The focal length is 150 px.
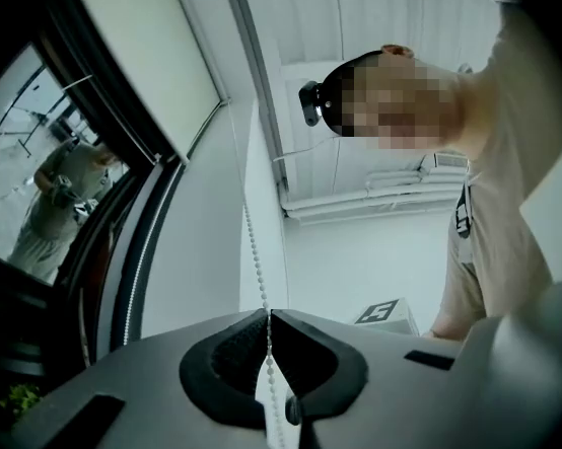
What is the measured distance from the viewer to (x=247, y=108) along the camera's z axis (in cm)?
68.2

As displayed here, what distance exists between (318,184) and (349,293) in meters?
1.399

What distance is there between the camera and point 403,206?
78.66 inches

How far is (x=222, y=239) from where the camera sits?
284mm

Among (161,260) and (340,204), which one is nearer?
(161,260)

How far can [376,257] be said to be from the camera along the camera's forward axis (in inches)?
69.33

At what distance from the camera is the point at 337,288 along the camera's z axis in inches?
64.21

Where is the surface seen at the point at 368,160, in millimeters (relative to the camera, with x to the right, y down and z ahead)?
(1065, -782, 1703)

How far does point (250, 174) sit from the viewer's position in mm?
426

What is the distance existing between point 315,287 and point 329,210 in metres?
0.907

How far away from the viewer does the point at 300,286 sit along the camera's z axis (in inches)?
66.28

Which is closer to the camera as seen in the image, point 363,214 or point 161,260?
point 161,260

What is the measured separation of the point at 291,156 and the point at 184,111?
108.1 centimetres

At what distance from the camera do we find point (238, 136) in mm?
513

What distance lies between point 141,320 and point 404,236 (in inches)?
101.81

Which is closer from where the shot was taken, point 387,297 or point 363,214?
point 387,297

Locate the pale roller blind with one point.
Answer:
(134, 49)

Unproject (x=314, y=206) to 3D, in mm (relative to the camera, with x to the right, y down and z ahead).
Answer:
(399, -216, 1798)
